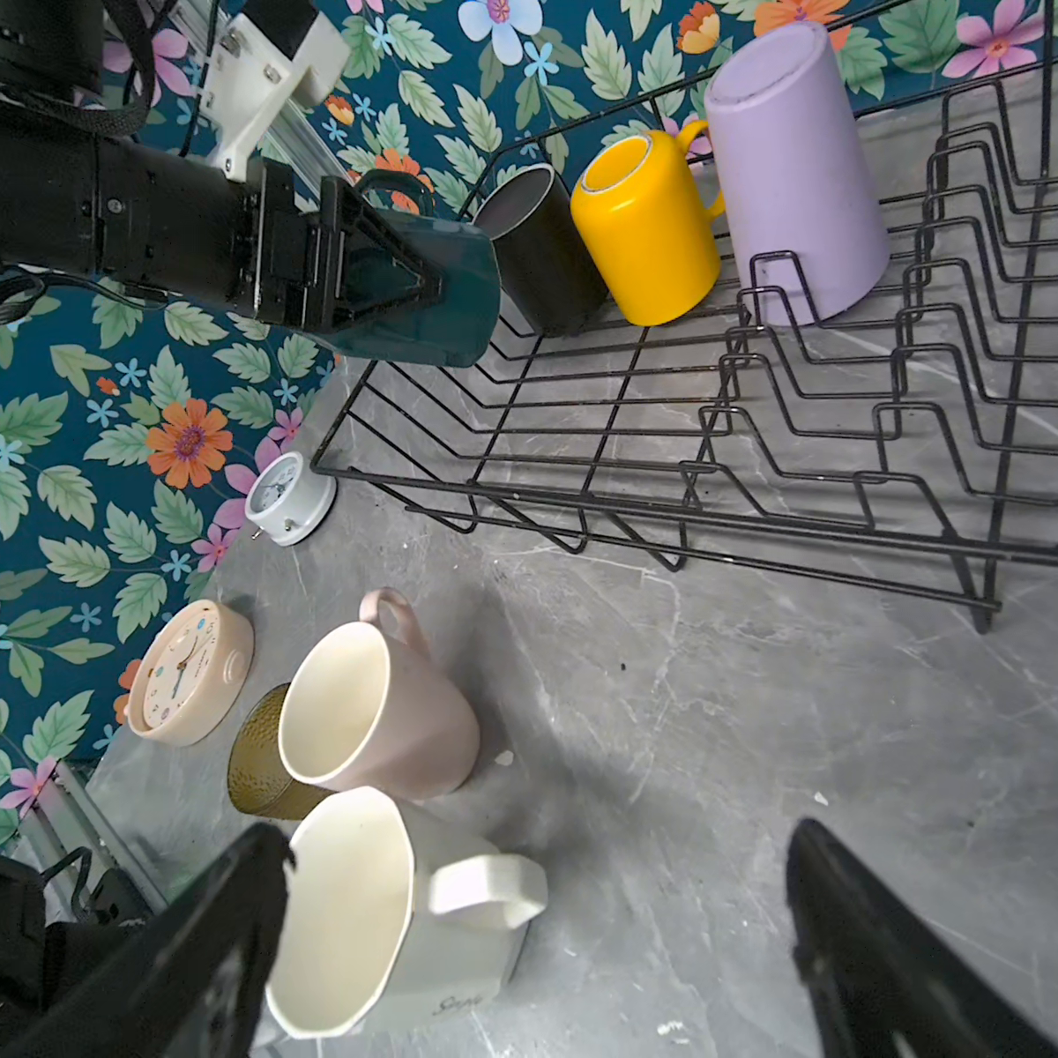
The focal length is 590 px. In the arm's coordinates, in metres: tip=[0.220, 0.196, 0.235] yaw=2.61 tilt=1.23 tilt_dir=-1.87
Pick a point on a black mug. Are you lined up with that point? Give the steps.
Black mug: pixel (544, 249)
Going straight down, the gripper lands at: (820, 957)
Offset right in the image ≈ -0.052 m
Offset up in the image ≈ 0.403 m
Image right, in the arm's axes = (cos(yaw), sin(yaw)) = (cos(2.61), sin(2.61)) = (-0.862, 0.507)
Image up, in the arm's axes = (-sin(yaw), cos(yaw)) = (-0.507, -0.862)
Move = offset right × image right + offset up × image up = -0.052 × (-0.862, 0.507) + 0.403 × (-0.507, -0.862) = (-0.159, -0.374) m
Goal = tip + move = (0.220, 0.196) + (-0.159, -0.374) = (0.061, -0.178) m
Distance to move = √((-0.159)² + (-0.374)²) = 0.406 m
Lined up (within 0.02 m)? 0.406 ≥ 0.02, so no
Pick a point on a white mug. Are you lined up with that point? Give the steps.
White mug: pixel (376, 914)
Going straight down, the gripper lands at: (820, 957)
Offset right in the image ≈ -0.179 m
Offset up in the image ≈ 0.019 m
Image right, in the arm's axes = (cos(yaw), sin(yaw)) = (cos(2.61), sin(2.61)) = (-0.862, 0.507)
Image up, in the arm's axes = (-sin(yaw), cos(yaw)) = (-0.507, -0.862)
Move = offset right × image right + offset up × image up = -0.179 × (-0.862, 0.507) + 0.019 × (-0.507, -0.862) = (0.145, -0.107) m
Goal = tip + move = (0.220, 0.196) + (0.145, -0.107) = (0.365, 0.089) m
Distance to move = √(0.145² + (-0.107)²) = 0.180 m
Lined up (within 0.02 m)? 0.180 ≥ 0.02, so no
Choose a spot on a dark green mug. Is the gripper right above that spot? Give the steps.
Dark green mug: pixel (447, 301)
Going straight down, the gripper lands at: (820, 957)
Offset right in the image ≈ -0.081 m
Offset up in the image ≈ 0.278 m
Image right, in the arm's axes = (cos(yaw), sin(yaw)) = (cos(2.61), sin(2.61)) = (-0.862, 0.507)
Image up, in the arm's axes = (-sin(yaw), cos(yaw)) = (-0.507, -0.862)
Move = offset right × image right + offset up × image up = -0.081 × (-0.862, 0.507) + 0.278 × (-0.507, -0.862) = (-0.071, -0.281) m
Goal = tip + move = (0.220, 0.196) + (-0.071, -0.281) = (0.149, -0.085) m
Distance to move = √((-0.071)² + (-0.281)²) = 0.290 m
Lined up (within 0.02 m)? 0.290 ≥ 0.02, so no
